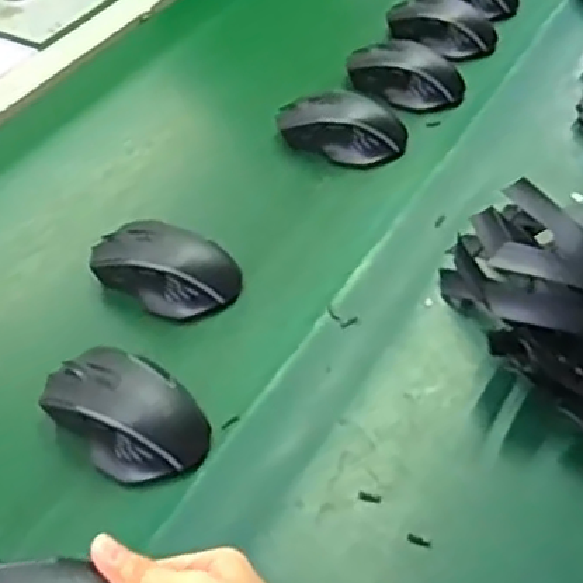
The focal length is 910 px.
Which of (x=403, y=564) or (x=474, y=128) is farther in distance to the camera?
(x=474, y=128)

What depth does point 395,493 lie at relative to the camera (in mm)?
560

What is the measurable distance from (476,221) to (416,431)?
158mm

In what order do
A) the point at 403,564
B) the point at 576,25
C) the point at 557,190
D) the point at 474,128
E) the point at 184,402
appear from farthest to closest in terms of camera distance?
the point at 576,25
the point at 474,128
the point at 557,190
the point at 184,402
the point at 403,564

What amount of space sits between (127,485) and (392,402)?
18.0 cm

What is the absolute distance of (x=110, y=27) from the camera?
955 millimetres

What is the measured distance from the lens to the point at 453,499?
556 millimetres

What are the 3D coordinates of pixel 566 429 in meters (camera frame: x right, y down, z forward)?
(0.174, 0.087, 0.577)

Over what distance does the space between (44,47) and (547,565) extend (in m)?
0.707

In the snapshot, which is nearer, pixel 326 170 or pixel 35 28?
pixel 326 170

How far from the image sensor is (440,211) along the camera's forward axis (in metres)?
0.738

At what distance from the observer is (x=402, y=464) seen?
57.4 centimetres

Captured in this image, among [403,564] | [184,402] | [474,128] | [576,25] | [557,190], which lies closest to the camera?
[403,564]

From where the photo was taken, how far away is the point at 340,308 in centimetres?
66.7

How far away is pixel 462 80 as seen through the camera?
87.3cm

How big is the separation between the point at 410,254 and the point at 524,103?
248 mm

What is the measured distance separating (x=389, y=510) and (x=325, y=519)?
3.9 centimetres

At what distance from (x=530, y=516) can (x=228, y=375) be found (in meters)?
0.220

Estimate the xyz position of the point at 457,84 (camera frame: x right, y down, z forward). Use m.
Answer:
(0.160, -0.199, 0.861)

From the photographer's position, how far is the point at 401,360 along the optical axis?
2.069 ft

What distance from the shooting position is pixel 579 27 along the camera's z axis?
36.83 inches

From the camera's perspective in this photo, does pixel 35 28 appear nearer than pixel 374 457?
No

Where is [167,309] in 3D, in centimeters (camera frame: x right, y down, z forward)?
(-9.2, 1.3, 68.0)
